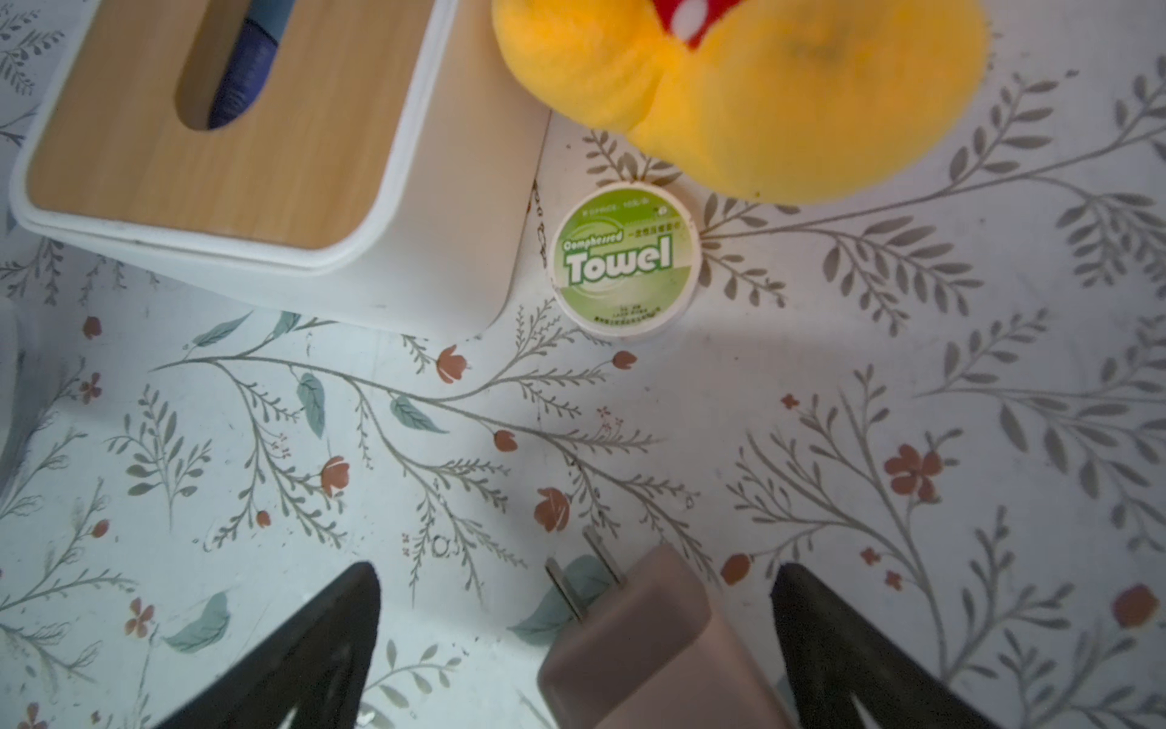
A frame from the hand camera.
Operator: Can you estimate how wide the round green label actually is? Roughly is fine. Write numbers in words.
Robot: four centimetres
